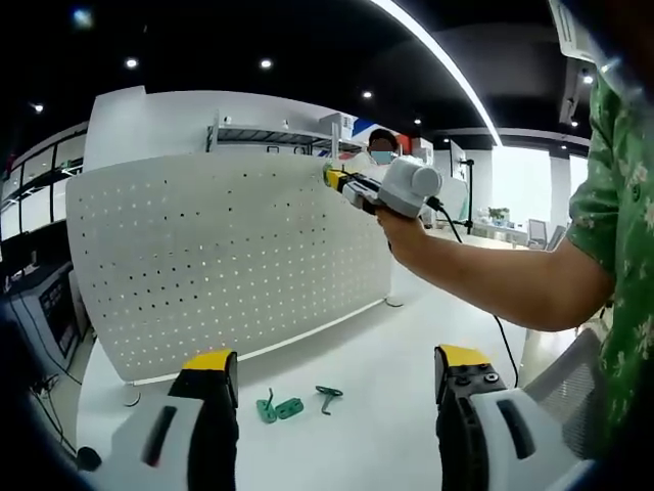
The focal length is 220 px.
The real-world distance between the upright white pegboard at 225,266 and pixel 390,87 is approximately 374.7 centimetres.
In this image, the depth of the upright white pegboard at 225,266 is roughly 31.5 centimetres.
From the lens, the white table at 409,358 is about 36.8 centimetres away.
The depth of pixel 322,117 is 298.9 centimetres.
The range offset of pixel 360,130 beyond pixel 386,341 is 312.4 centimetres.
